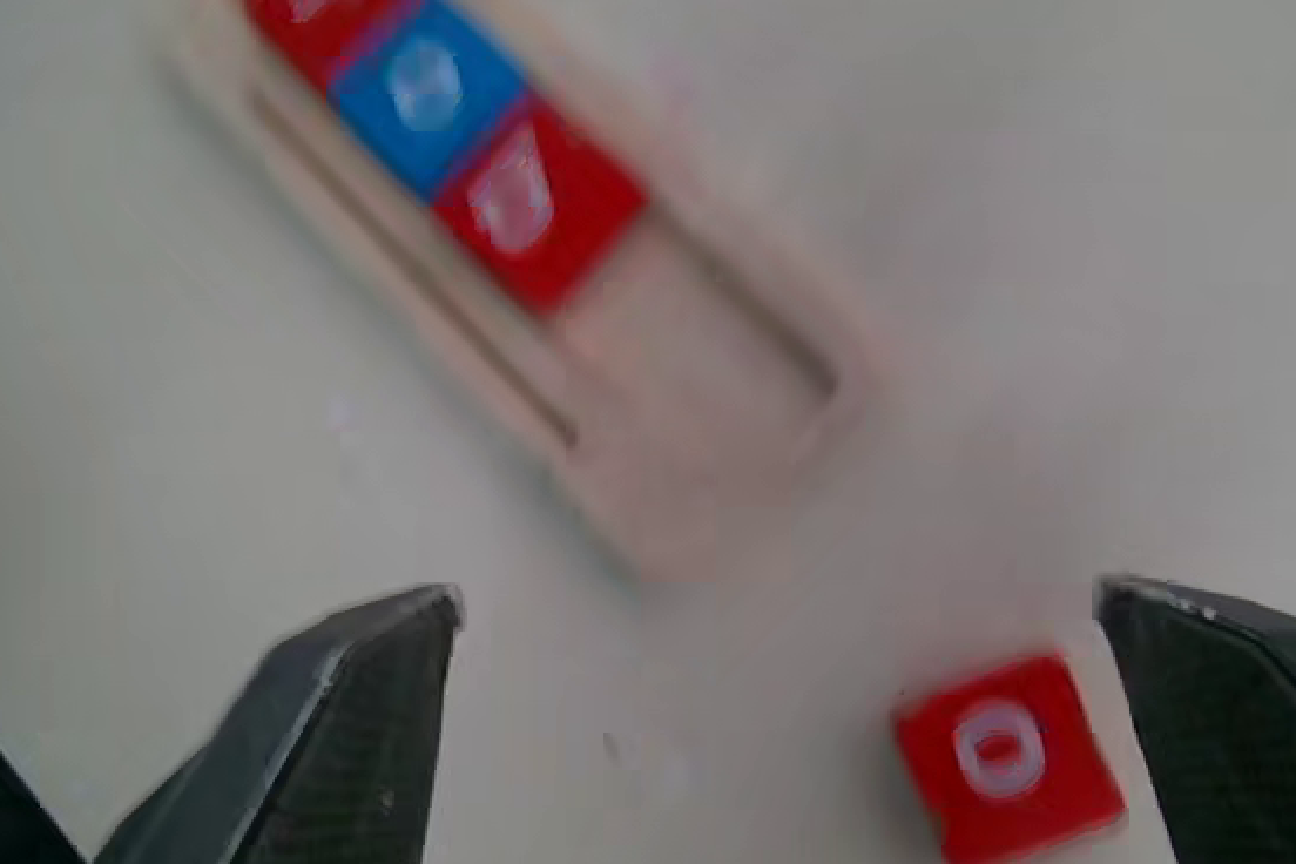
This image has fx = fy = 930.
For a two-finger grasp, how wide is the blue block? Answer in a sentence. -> The blue block has a width of 3.2cm.
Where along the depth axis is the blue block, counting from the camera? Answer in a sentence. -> The blue block sits 18.4cm from the camera.
